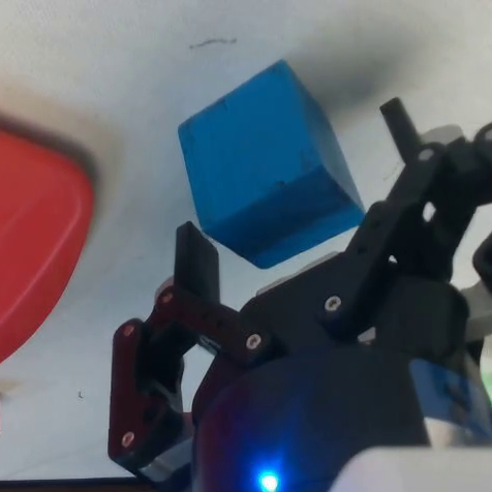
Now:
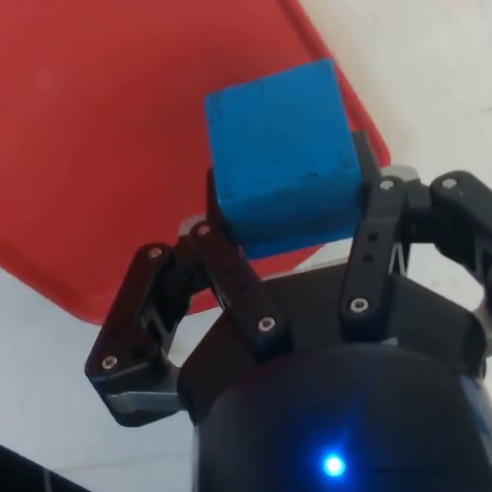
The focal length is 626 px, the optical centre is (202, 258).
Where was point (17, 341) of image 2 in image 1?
out of view
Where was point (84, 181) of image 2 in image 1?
out of view
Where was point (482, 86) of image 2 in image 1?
[168, 15]
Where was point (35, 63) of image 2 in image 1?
out of view
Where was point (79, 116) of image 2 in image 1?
out of view
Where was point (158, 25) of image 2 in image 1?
out of view
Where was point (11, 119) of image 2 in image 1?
out of view
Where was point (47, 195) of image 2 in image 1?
out of view
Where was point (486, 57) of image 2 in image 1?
out of view
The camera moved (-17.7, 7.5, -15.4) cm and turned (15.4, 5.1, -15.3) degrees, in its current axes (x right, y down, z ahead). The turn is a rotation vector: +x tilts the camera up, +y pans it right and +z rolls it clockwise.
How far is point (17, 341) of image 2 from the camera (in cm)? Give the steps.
Same point in image 1: out of view, so can't triangulate
Estimated depth ≈ 52.4 cm
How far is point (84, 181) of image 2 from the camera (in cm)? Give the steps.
Same point in image 1: out of view, so can't triangulate
Estimated depth ≈ 40.1 cm
